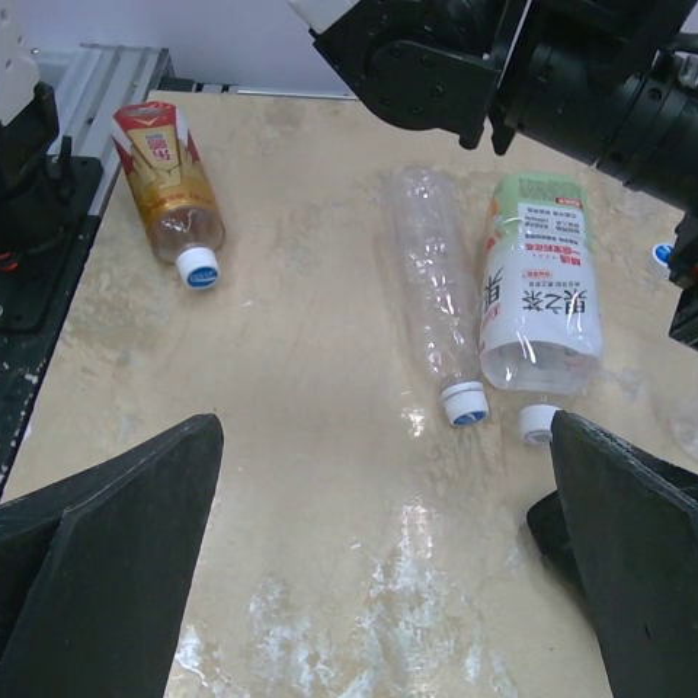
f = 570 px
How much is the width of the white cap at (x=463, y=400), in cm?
3 cm wide.
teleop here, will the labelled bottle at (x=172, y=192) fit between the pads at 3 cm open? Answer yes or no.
No.
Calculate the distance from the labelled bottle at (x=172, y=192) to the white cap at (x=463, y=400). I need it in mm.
Looks like 279 mm.
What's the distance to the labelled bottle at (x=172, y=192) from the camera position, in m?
Looks like 0.45 m.
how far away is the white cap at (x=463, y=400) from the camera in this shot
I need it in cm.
It's roughly 40 cm from the lens.
